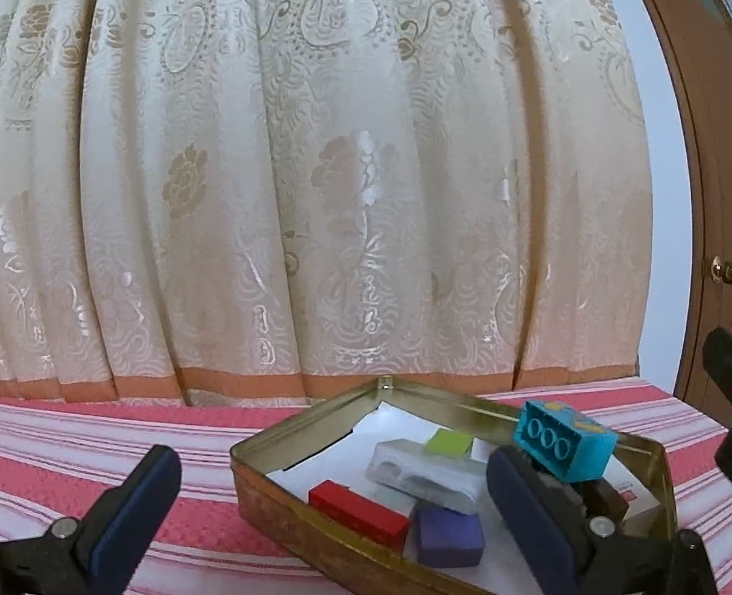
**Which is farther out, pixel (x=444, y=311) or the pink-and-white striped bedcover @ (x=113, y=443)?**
Pixel (x=444, y=311).

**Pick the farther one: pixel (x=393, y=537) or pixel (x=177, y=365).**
Pixel (x=177, y=365).

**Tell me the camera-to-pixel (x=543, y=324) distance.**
43.0 cm.

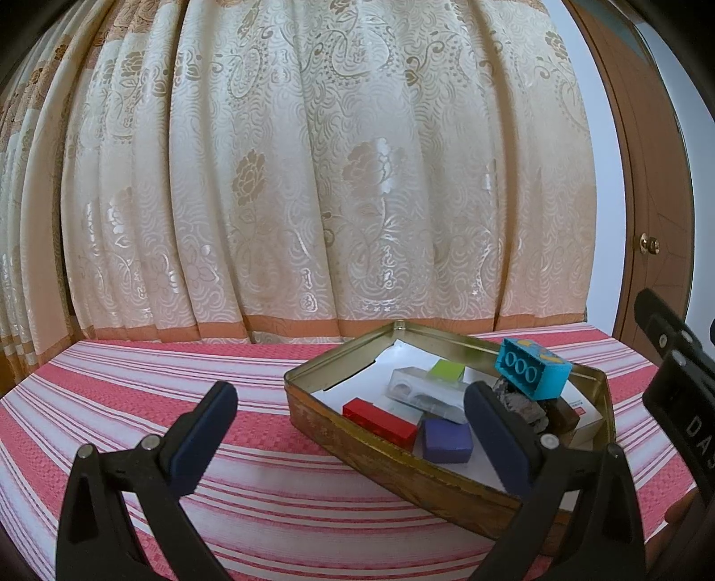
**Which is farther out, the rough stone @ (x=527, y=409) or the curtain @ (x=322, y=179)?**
The curtain.

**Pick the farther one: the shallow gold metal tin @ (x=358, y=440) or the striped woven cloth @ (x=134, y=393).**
The striped woven cloth.

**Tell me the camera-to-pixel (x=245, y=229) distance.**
39.8 cm.

